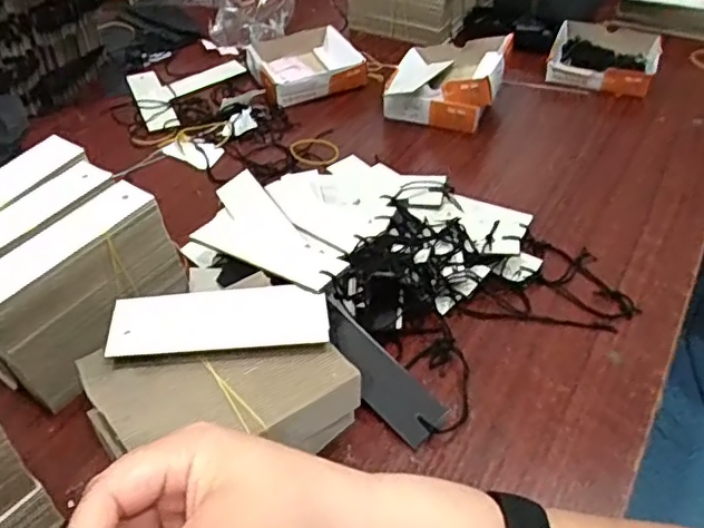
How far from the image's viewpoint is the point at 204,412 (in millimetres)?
350

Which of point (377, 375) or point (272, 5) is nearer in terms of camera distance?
point (377, 375)

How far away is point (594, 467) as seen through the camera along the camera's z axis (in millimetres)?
403

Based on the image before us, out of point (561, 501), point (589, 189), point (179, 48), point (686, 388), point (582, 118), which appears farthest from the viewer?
point (686, 388)

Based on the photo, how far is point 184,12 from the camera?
0.904 m

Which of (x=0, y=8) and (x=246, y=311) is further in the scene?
(x=0, y=8)

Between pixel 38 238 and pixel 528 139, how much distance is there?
49.9 centimetres

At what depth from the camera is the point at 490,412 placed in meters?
0.428

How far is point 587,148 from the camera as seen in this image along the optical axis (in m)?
0.680

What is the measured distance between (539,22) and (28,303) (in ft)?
2.371

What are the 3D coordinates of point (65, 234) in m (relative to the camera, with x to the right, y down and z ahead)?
(-0.177, -0.018, 0.396)

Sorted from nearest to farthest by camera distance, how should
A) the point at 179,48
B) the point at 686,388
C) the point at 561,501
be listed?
1. the point at 561,501
2. the point at 179,48
3. the point at 686,388

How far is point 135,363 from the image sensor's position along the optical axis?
0.373m

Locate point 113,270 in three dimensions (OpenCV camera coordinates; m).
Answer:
(-0.153, 0.004, 0.413)

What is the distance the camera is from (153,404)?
355 millimetres

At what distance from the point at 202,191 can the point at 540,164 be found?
337mm

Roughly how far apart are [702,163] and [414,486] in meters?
0.521

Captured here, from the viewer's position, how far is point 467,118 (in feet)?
2.205

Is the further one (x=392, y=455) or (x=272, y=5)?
(x=272, y=5)

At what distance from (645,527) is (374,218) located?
270mm

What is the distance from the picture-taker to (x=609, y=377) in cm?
44.9

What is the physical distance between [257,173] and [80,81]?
291 millimetres

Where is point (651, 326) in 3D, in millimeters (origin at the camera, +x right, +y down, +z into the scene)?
(223, 47, 486)
